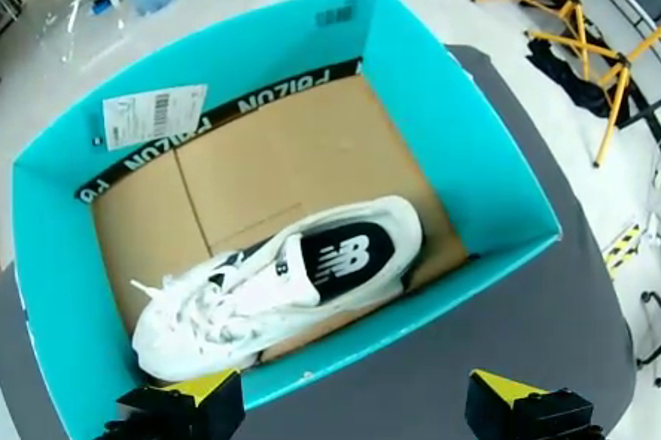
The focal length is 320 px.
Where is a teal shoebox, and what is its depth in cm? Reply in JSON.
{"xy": [359, 31], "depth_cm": 27.4}
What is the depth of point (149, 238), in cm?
30.4
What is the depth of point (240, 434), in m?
0.294
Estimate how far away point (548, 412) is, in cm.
6.4
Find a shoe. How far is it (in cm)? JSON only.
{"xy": [280, 269], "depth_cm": 21.1}
